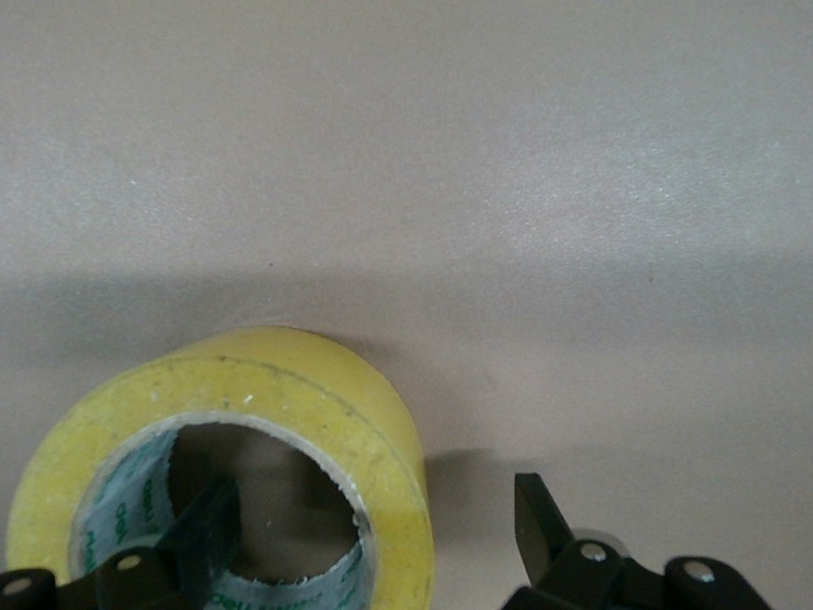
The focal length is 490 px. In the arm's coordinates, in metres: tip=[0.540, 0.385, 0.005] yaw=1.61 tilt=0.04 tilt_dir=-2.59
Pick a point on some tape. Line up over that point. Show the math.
Tape: pixel (92, 496)
Spot straight below the gripper: (377, 486)
Offset right in the image ≈ -0.066 m
Offset up in the image ≈ 0.018 m, after correcting for the viewing angle (in raw pixels, the point is below the landing spot)
Image right, in the arm's axes = (cos(yaw), sin(yaw)) = (cos(1.61), sin(1.61)) = (-0.039, 0.999)
Image up, in the arm's axes = (-sin(yaw), cos(yaw)) = (-0.999, -0.039)
Move = offset right * image right + offset up * image up = -0.066 * (-0.039, 0.999) + 0.018 * (-0.999, -0.039) = (-0.015, -0.067) m
Goal = tip + move = (0.540, 0.385) + (-0.015, -0.067) = (0.525, 0.318) m
Length of the move = sqrt((-0.015)^2 + (-0.067)^2) = 0.069 m
Lined up already (within 0.02 m)? 0.069 >= 0.02, so no
